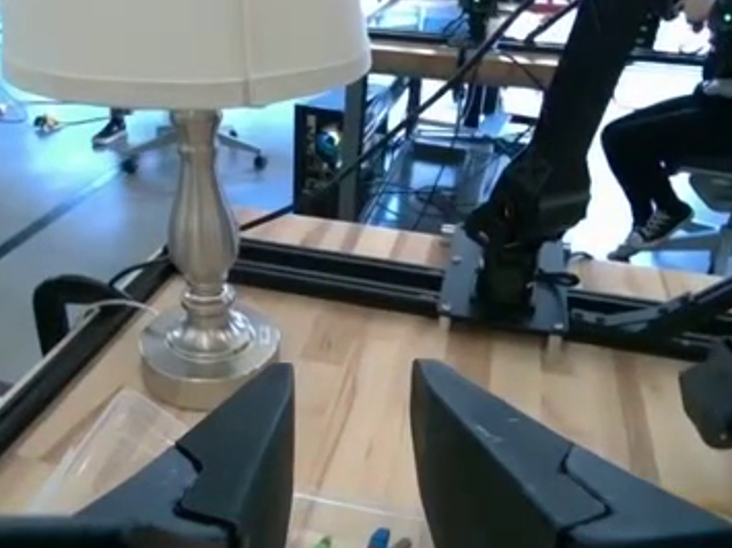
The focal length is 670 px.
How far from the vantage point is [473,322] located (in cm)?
68.3

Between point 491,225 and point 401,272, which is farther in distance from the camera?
point 401,272

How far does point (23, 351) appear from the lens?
1.90 meters

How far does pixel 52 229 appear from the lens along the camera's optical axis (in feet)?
8.61

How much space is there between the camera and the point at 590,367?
0.66 m

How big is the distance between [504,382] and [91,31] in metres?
0.45

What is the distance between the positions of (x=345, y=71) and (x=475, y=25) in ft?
5.28

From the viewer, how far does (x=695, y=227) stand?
2261 millimetres

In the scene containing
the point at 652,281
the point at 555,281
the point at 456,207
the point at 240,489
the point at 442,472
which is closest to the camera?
the point at 240,489

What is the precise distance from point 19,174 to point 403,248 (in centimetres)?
290.9

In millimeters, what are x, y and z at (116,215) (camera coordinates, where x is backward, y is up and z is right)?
(-2778, 254, -1076)

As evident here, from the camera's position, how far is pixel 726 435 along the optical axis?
0.45 meters

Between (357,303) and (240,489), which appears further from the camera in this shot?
(357,303)

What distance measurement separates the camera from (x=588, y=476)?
69mm

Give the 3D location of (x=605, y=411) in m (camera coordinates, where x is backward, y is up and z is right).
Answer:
(-0.602, -0.119, 0.205)

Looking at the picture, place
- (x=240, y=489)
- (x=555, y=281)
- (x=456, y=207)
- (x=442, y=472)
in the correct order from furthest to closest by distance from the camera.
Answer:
1. (x=456, y=207)
2. (x=555, y=281)
3. (x=442, y=472)
4. (x=240, y=489)

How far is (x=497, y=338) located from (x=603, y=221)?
197.9 centimetres

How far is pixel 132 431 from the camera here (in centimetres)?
53.0

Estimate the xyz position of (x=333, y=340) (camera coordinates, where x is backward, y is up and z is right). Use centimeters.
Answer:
(-65.9, -6.6, -3.4)

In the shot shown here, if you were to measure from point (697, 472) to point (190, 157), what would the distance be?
18.23 inches

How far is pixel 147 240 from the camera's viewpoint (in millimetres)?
2604

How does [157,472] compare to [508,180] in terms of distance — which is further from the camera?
[508,180]

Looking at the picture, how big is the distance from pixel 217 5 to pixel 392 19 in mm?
1910
